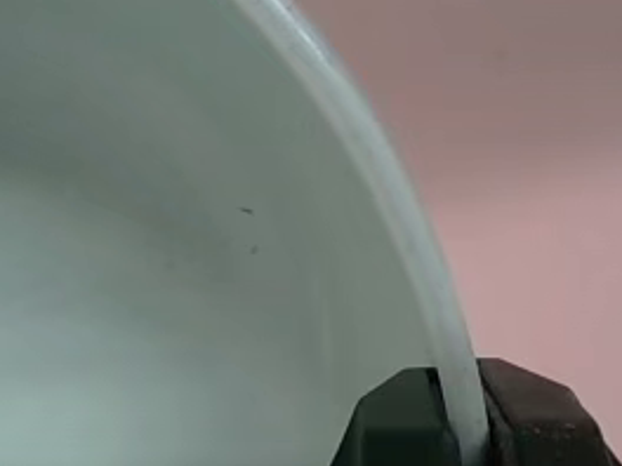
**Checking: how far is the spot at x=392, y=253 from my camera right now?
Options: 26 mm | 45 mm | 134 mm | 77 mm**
77 mm

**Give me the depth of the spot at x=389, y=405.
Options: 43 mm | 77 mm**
77 mm

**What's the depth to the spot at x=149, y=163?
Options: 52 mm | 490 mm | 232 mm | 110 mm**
110 mm

